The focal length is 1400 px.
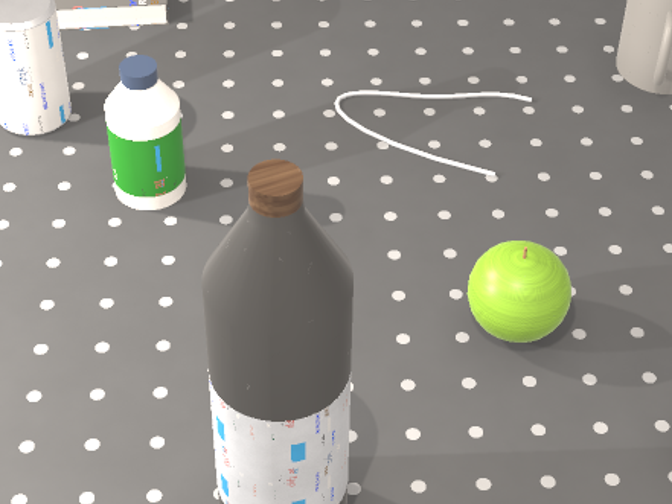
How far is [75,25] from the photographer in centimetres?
137.0

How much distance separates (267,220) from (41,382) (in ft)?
1.203

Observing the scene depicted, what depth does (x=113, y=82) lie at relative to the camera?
1314 mm

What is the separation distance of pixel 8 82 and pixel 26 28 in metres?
0.061

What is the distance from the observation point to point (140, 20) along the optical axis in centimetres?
137.5

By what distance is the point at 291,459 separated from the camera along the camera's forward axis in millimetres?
865

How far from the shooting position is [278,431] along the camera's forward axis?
84.4 cm

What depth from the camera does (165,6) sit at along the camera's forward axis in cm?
136.9

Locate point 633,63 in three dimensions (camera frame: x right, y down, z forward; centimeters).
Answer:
(28.0, -17.8, 130.9)

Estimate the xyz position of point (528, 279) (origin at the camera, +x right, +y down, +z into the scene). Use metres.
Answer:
(0.143, 0.021, 1.041)

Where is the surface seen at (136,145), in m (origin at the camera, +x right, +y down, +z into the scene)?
(-0.162, -0.087, 1.140)

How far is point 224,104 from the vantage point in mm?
1294

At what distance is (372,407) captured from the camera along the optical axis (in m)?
1.043

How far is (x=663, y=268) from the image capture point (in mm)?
1149
